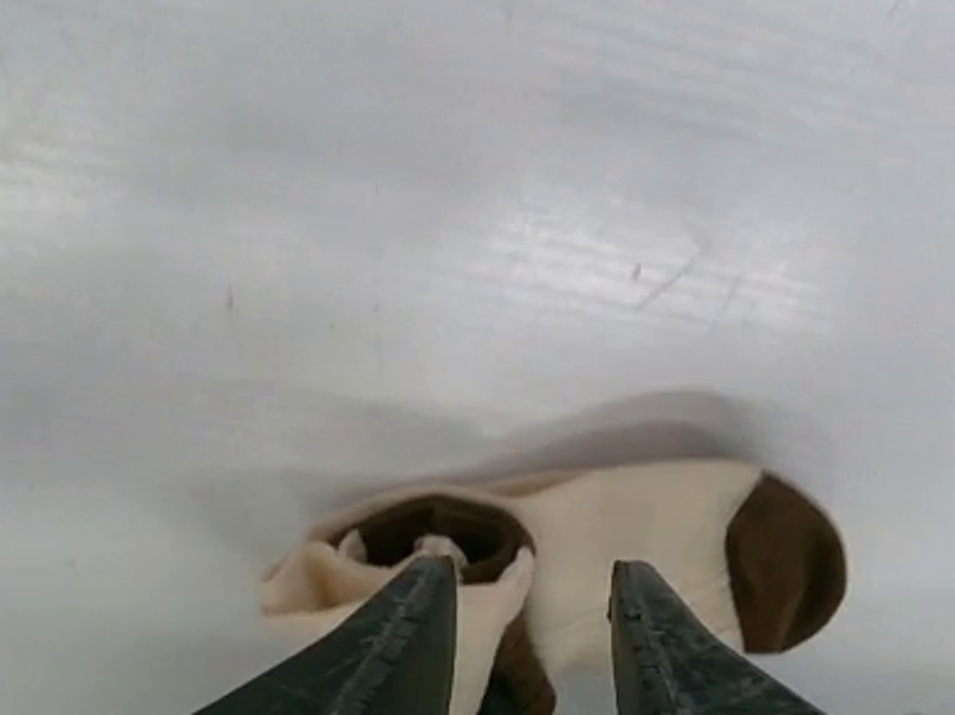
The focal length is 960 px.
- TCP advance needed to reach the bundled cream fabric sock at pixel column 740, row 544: 7.1 cm
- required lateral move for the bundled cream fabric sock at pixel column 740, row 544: right
